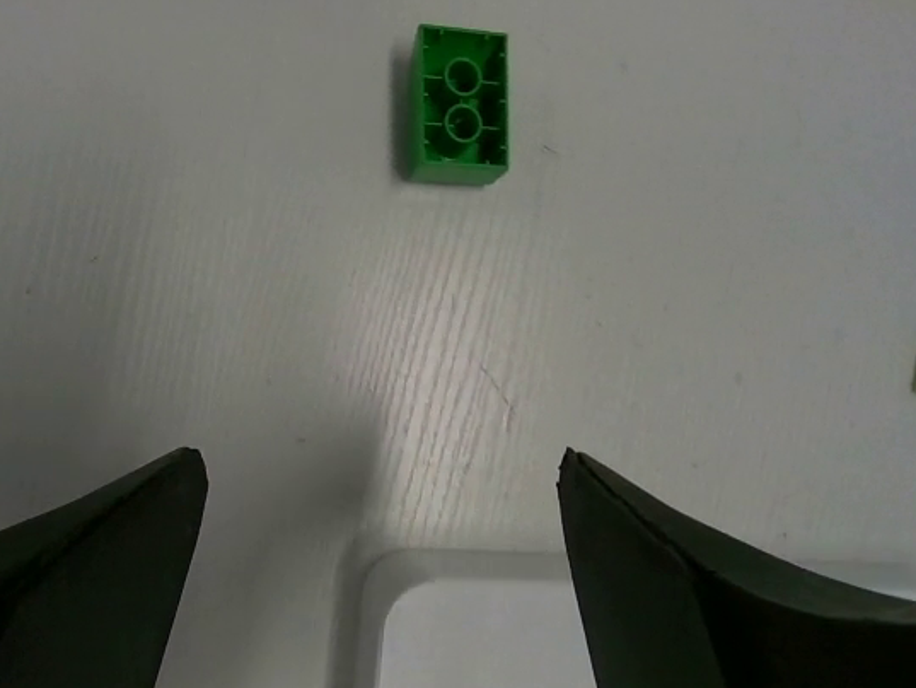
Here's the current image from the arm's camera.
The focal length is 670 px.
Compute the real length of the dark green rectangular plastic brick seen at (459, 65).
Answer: 5.1 centimetres
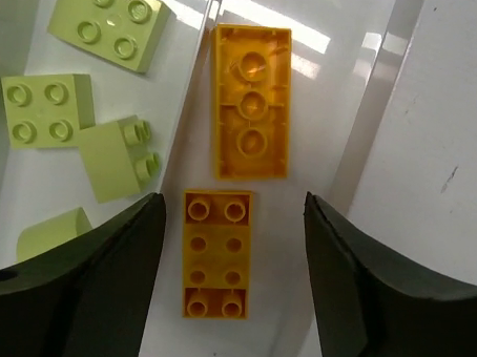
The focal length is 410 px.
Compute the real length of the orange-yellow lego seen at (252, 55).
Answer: 6.5 centimetres
